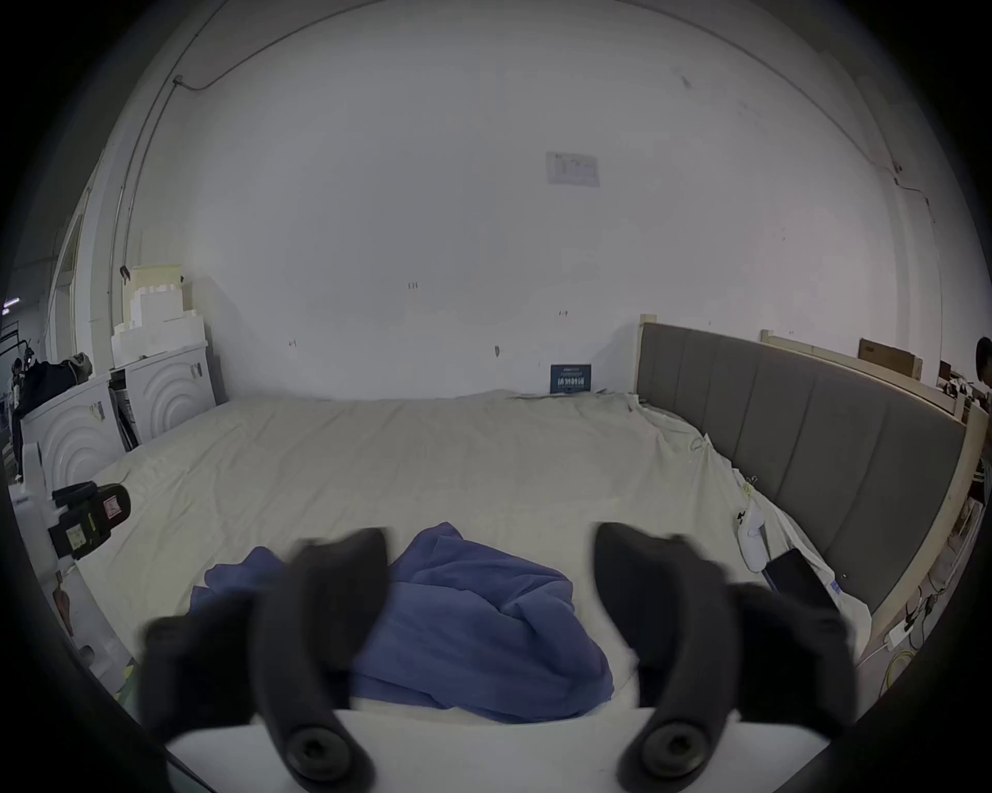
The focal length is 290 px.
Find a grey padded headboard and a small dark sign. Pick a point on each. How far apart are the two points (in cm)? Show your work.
Grey padded headboard: pixel (752, 403), depth ≈ 46.4 cm
Small dark sign: pixel (566, 378), depth ≈ 121.6 cm
Difference across the image ≈ 25.9 cm
Depth difference = 121.6 - 46.4 = 75.2 cm
Total distance = √(difference across the image² + depth difference²) = √(25.9² + 75.2²) = 79.5 cm
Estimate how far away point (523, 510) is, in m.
0.496
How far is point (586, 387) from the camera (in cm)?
122.7
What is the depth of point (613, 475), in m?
0.569
